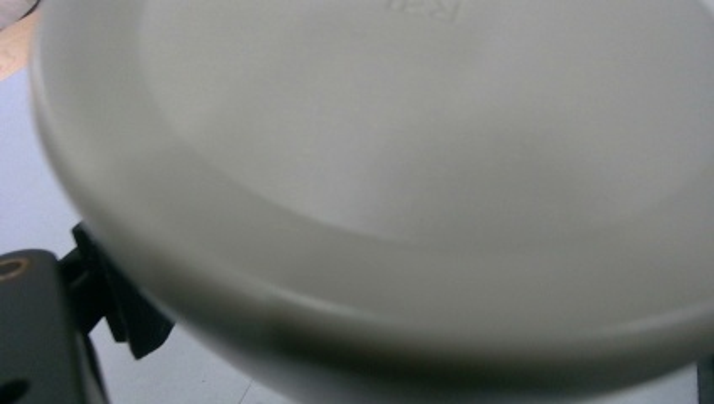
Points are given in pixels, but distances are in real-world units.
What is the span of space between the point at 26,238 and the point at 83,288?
206 mm

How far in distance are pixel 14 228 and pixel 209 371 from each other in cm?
15.5

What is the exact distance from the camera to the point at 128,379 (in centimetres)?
17.8

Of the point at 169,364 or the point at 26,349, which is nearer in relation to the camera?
the point at 26,349

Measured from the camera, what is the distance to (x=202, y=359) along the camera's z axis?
18.4 centimetres

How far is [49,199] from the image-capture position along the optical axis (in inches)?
9.08

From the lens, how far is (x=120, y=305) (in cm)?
7.2

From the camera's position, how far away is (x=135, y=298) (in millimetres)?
74

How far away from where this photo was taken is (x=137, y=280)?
0.076 m

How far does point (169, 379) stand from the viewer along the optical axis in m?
0.179

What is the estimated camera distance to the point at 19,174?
239mm

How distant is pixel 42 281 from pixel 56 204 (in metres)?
0.213

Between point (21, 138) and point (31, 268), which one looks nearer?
point (31, 268)

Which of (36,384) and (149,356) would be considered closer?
(36,384)

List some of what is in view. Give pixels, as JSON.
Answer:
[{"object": "lid", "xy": [404, 169]}]

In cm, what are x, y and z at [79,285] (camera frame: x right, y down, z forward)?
(-5.3, 1.6, 6.9)

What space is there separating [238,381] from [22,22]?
414 millimetres

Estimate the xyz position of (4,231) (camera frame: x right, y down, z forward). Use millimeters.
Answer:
(-212, 17, 218)
